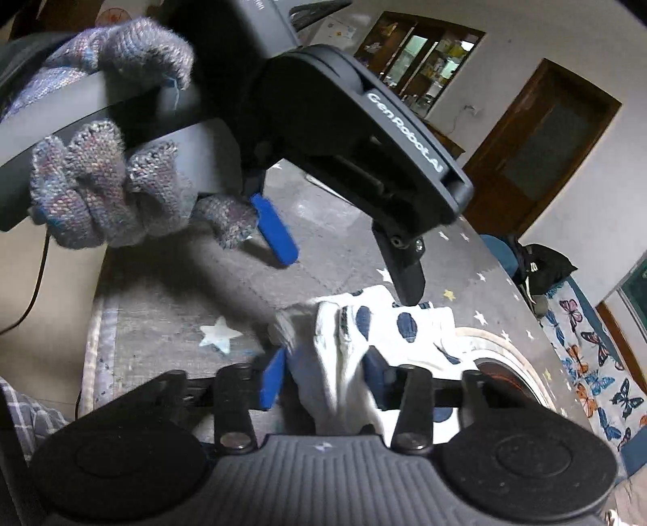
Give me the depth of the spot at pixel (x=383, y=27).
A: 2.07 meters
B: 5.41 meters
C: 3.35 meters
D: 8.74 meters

C

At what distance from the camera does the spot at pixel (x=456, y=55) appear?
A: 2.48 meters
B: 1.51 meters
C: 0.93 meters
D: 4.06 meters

A

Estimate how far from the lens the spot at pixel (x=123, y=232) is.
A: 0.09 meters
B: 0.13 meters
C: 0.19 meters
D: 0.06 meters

A

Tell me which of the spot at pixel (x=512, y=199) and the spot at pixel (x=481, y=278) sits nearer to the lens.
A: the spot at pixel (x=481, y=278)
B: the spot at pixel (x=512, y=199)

A

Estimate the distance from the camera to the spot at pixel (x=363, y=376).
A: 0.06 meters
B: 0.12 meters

B

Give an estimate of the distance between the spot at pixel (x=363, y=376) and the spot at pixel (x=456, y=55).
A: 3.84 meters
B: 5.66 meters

A

